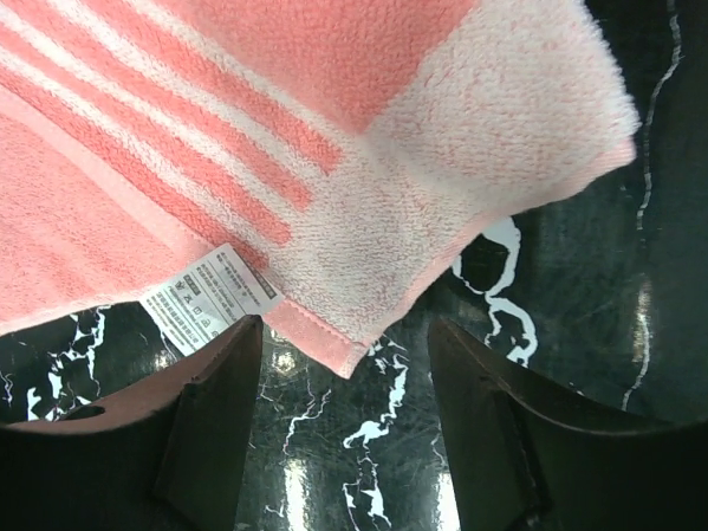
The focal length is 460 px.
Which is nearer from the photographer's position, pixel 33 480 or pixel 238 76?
pixel 33 480

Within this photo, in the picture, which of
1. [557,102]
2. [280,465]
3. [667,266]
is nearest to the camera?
[557,102]

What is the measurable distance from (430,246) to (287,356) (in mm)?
81

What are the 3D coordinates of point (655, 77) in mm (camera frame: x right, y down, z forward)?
(99, -61, 151)

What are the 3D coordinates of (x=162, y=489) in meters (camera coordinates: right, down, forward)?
(-0.030, 0.035, 0.071)

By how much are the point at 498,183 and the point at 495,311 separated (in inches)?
2.09

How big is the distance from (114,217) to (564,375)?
198 mm

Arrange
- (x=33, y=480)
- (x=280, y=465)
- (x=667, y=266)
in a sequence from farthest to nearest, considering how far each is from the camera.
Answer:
(x=280, y=465)
(x=667, y=266)
(x=33, y=480)

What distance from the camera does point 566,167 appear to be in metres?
0.146

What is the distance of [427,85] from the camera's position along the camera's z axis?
0.497 feet

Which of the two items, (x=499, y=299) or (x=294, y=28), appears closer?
(x=294, y=28)

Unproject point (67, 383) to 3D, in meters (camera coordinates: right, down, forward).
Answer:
(-0.145, 0.060, 0.230)

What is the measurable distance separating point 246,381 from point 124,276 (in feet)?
0.353

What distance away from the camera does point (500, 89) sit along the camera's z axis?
0.145 meters

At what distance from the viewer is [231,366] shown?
0.359ft

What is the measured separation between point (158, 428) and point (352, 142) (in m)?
0.123

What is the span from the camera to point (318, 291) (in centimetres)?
18.7

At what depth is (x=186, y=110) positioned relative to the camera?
174 mm

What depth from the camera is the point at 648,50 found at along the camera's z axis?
0.490 feet

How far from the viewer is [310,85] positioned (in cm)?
16.3

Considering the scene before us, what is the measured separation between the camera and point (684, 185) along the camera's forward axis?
15.8 cm

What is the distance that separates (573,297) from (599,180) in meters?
0.044

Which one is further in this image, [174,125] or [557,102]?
[174,125]
